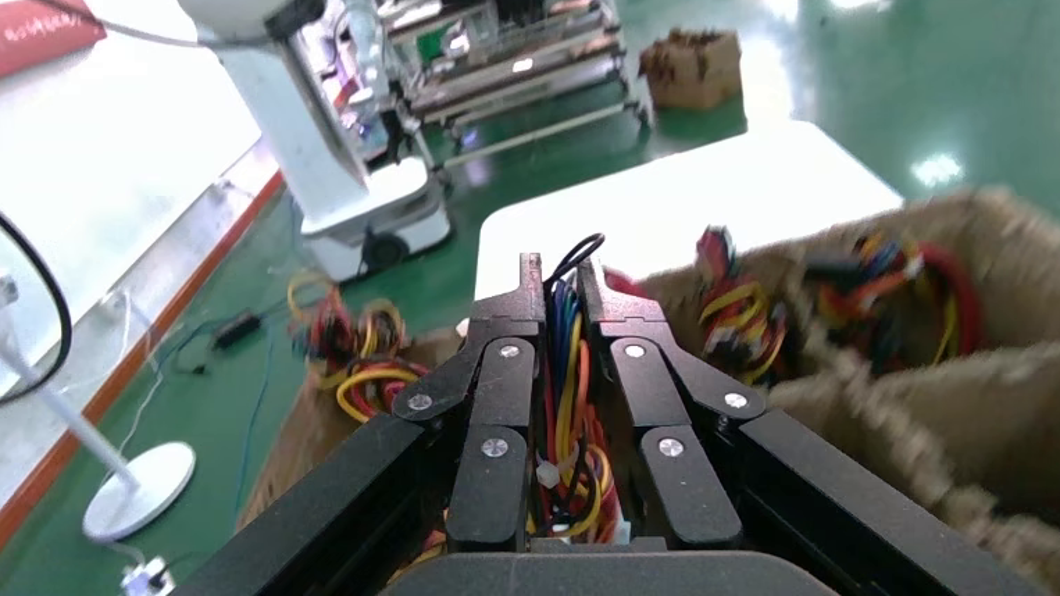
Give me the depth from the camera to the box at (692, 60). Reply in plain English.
The distance between the lens and the box at (692, 60) is 2975mm.
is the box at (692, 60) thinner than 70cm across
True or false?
true
